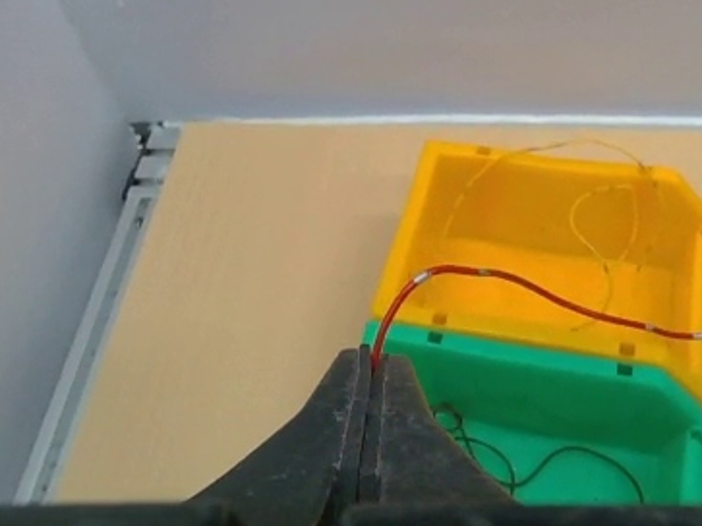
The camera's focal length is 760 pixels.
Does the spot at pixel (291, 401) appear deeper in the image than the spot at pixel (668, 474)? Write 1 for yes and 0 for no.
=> 1
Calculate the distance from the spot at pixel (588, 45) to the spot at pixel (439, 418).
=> 25.9 cm.
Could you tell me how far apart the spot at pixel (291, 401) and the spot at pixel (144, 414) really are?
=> 8.7 cm.
